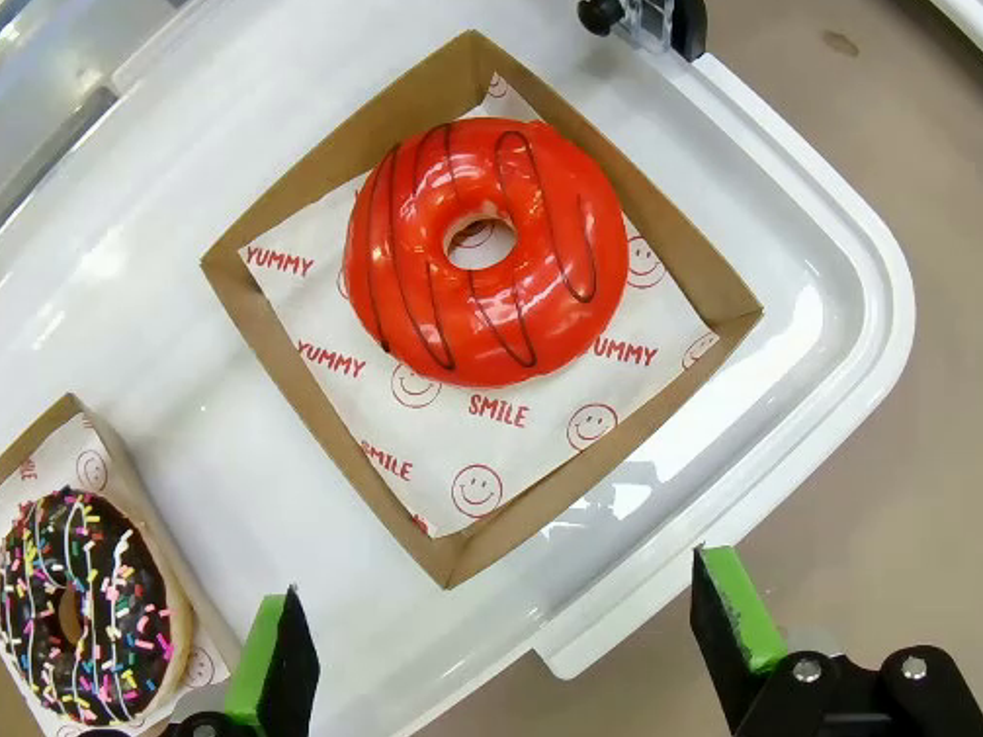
Prompt: A robot computes the horizontal offset from the sprinkled chocolate donut @ (x=90, y=612) to the red-glazed donut @ (x=499, y=325) in image pixels, with x increasing rightward. Is that offset negative or positive?
A. positive B. negative
Response: A

Prompt: If the sprinkled chocolate donut @ (x=90, y=612) slid steadily leftward across the picture while the red-glazed donut @ (x=499, y=325) stayed put, would their side-to-side gap shrink at first?
A. yes B. no
Response: B

Prompt: Suppose the image is a map with north at the top. Is the red-glazed donut @ (x=499, y=325) north of the sprinkled chocolate donut @ (x=90, y=612)?
A. yes B. no
Response: A

Prompt: To drag a selection box from the center of the sprinkled chocolate donut @ (x=90, y=612) to the center of the red-glazed donut @ (x=499, y=325) in top-origin pixel coordinates, would the y displacement be positive or negative?
A. negative B. positive
Response: A

